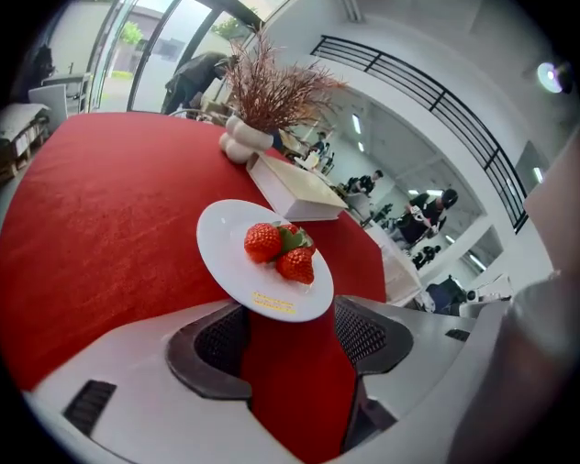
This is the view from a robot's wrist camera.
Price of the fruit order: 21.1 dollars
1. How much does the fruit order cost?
21.1 dollars
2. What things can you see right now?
I can see strawberries on a white plate, a vase of reddish branches, a pale box, a red tabletop, a black railing and some people in the background.
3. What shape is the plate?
Round
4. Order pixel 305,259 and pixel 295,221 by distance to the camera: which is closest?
pixel 305,259
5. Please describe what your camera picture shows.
My gripper is held over a red table with a plate of strawberries on it, in a bright room with large windows and people working in the background.
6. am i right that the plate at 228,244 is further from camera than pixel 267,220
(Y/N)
N.
